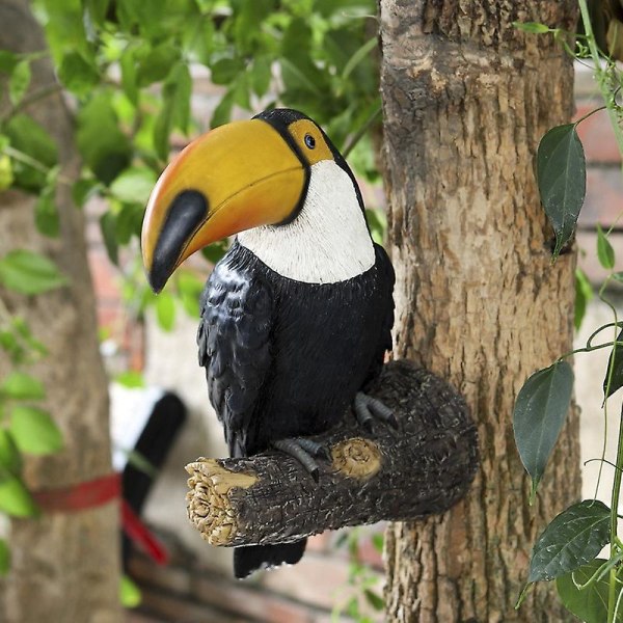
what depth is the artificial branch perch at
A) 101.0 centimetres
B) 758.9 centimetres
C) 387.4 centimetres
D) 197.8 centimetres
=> A
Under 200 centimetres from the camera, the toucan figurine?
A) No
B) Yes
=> B
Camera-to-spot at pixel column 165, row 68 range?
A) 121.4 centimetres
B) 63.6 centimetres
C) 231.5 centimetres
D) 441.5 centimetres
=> A
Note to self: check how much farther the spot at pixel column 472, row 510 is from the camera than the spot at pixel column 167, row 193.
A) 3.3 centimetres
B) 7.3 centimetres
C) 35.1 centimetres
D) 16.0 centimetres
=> D
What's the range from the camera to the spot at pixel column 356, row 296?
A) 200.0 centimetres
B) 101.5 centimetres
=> B
